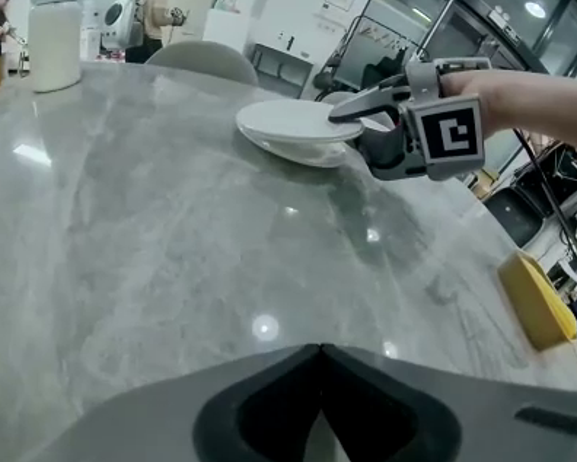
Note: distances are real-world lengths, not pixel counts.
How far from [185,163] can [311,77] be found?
3.05 metres

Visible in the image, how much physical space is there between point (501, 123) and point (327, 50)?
3.08 meters

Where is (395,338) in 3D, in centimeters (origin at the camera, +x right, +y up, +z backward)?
(7.2, -7.5, -13.1)

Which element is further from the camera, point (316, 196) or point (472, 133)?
point (316, 196)

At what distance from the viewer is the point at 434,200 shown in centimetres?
34.6

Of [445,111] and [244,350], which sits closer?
[244,350]

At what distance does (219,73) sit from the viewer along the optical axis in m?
0.44

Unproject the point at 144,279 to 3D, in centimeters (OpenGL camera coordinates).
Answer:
(-7.9, -2.5, -11.0)

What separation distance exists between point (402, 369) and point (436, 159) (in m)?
0.18

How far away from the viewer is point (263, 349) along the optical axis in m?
0.10

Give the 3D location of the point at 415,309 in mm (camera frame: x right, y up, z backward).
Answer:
(102, -64, -154)

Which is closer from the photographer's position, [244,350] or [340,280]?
[244,350]

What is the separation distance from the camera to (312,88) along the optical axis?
8.533 feet

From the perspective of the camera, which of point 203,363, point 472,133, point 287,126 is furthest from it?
point 287,126

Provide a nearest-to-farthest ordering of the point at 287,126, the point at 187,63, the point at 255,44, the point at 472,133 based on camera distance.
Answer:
the point at 472,133 → the point at 287,126 → the point at 187,63 → the point at 255,44

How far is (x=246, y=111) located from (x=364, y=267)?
0.24 metres

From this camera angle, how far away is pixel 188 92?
0.32 m

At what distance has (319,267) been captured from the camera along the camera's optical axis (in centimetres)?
15.5

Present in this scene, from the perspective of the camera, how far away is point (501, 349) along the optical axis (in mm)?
150

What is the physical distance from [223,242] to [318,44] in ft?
10.40

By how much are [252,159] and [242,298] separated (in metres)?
0.15

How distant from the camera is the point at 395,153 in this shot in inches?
8.06

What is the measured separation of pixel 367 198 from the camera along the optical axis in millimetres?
251
